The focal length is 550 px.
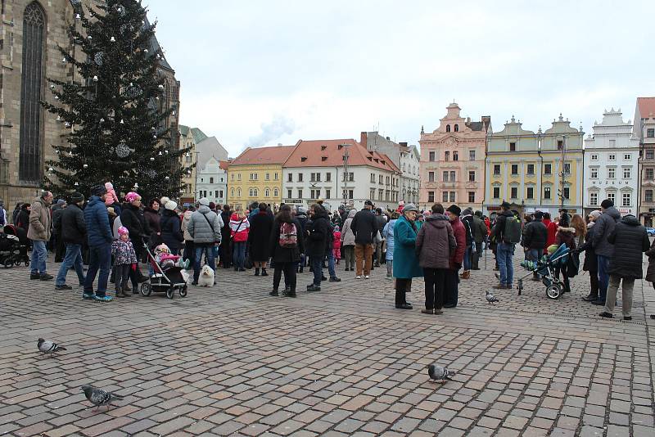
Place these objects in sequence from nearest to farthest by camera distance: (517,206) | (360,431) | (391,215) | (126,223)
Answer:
(360,431)
(126,223)
(391,215)
(517,206)

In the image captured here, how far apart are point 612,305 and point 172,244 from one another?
9002 millimetres

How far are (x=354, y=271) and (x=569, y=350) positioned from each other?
10464 millimetres

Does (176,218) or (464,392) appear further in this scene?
(176,218)

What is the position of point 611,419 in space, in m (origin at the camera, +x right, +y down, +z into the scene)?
(2.31, 1.64, 4.45)

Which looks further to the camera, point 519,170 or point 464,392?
point 519,170

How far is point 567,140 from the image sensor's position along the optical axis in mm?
73562

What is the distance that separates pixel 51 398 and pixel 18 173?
32280 mm

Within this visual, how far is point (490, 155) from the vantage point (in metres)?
77.7

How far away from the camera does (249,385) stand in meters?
5.25

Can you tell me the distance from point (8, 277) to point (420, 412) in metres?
11.9

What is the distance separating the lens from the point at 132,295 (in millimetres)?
10898

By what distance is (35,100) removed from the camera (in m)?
33.0

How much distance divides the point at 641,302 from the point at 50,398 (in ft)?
37.5

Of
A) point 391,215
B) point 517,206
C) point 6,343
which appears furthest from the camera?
point 517,206

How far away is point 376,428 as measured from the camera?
4.21 metres

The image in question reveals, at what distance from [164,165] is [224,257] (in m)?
5.99

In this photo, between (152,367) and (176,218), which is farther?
(176,218)

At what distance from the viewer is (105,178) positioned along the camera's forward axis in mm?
19109

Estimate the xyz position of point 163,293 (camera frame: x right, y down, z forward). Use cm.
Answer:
(-327, 149, 1088)

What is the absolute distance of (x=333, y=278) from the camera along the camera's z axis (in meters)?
13.9

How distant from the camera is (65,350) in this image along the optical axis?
20.7 feet

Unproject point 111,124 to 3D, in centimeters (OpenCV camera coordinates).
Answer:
(-779, -339, 1972)
